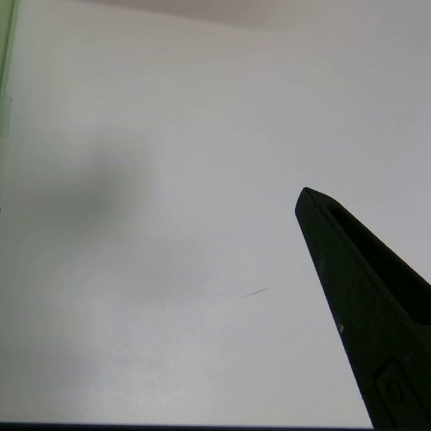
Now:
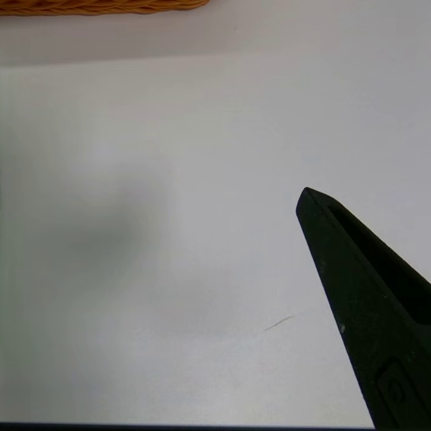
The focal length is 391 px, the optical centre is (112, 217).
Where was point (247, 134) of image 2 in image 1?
[259, 113]
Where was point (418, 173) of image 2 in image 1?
[403, 180]
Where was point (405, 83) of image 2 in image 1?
[408, 95]
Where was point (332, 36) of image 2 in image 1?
[353, 37]
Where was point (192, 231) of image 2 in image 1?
[191, 194]
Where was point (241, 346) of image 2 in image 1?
[217, 309]
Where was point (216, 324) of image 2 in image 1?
[198, 285]
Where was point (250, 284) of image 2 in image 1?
[236, 254]
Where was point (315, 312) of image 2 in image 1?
[289, 290]
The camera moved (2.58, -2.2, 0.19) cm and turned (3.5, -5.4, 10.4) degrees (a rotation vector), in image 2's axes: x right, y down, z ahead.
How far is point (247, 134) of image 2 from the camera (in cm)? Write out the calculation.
Same point in image 1: (259, 113)
Lens distortion: small
Without the rotation = (259, 113) rotated by (-3.5, 5.4, -10.4) degrees = (280, 106)
Shift in x = 280 - 247 = 33 px
Pixels from centre = 280 - 112 = 168 px
Depth = (focal length × move right - pixels from centre × move ahead) / shift = (391 × 2.58 - 168 × 0.19) / 33 = (1008.78 - 31.92) / 33 = 976.86 / 33 = 29.6 cm
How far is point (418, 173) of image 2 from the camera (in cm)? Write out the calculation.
Same point in image 1: (403, 180)
Lens distortion: small
Without the rotation = (403, 180) rotated by (-3.5, 5.4, -10.4) degrees = (451, 143)
Shift in x = 451 - 418 = 33 px
Pixels from centre = 451 - 112 = 339 px
Depth = (focal length × move right - pixels from centre × move ahead) / shift = (391 × 2.58 - 339 × 0.19) / 33 = (1008.78 - 64.41) / 33 = 944.37 / 33 = 28.6 cm
